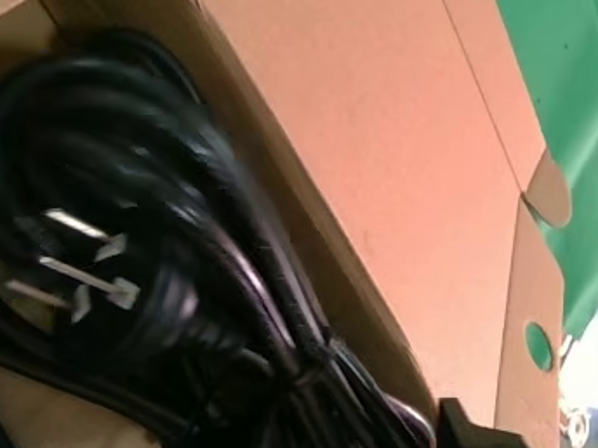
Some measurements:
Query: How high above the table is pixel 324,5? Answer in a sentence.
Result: Its height is 2.7 centimeters.
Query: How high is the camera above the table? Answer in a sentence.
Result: The camera is at 19.0 centimeters.
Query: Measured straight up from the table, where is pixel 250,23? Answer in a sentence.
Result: Its height is 4.1 centimeters.
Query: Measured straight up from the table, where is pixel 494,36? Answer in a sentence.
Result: Its height is 0.0 centimeters.
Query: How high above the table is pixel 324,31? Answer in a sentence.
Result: It's 3.0 centimeters up.
